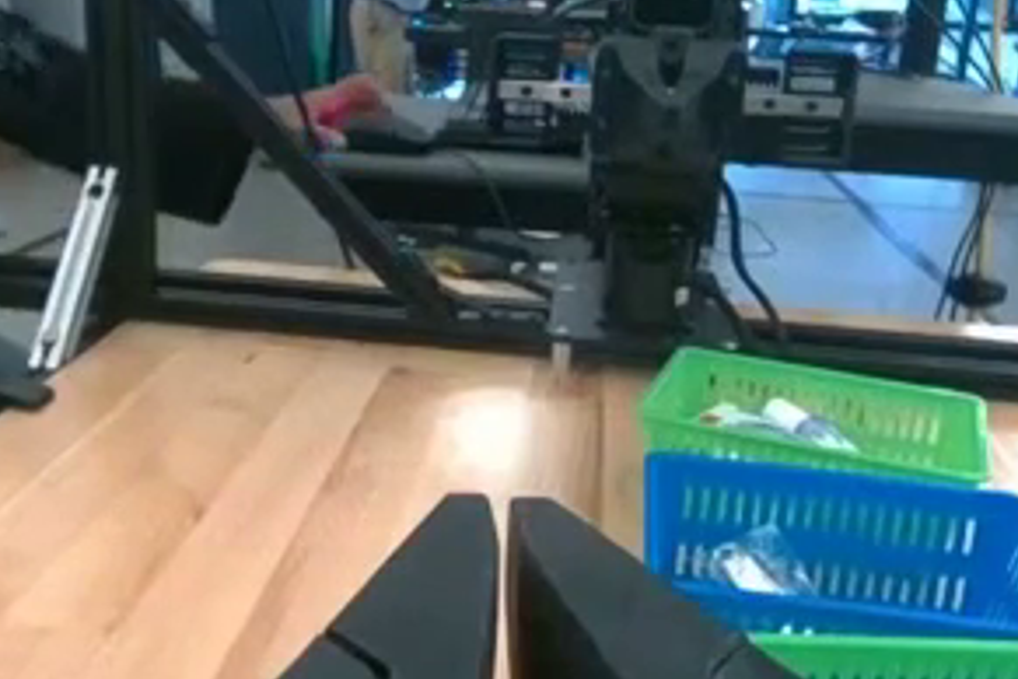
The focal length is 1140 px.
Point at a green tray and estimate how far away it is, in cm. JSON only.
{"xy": [914, 425], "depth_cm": 57.6}
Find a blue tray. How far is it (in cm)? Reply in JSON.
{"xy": [935, 561], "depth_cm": 46.4}
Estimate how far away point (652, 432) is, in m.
0.526
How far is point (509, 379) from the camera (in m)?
0.726
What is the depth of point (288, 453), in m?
0.602
